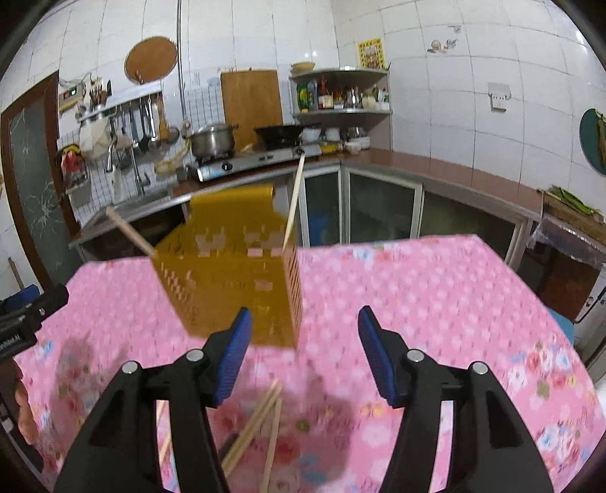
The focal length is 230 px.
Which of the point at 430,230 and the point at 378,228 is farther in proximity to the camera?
the point at 378,228

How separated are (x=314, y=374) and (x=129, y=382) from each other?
205 millimetres

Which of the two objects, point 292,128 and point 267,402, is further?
point 292,128

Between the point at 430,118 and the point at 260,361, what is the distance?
1.648 metres

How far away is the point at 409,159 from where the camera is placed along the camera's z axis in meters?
1.248

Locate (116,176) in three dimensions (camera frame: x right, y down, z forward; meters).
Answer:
(-1.161, -0.448, 1.050)

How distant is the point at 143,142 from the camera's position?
1.025 metres

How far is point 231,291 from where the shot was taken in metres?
0.219

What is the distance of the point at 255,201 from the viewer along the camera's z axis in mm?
250

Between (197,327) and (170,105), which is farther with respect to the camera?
(170,105)

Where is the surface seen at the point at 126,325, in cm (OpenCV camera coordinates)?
(-28.4, 12.3, 27.9)

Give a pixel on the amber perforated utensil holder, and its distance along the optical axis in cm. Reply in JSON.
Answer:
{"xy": [235, 281], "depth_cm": 21.2}

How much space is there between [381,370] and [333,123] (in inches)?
77.13

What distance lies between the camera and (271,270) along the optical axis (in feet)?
0.660

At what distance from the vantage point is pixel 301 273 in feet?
1.244

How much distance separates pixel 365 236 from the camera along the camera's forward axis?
1422mm

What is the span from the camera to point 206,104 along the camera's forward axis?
1.238 metres

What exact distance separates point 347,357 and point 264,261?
14.3cm
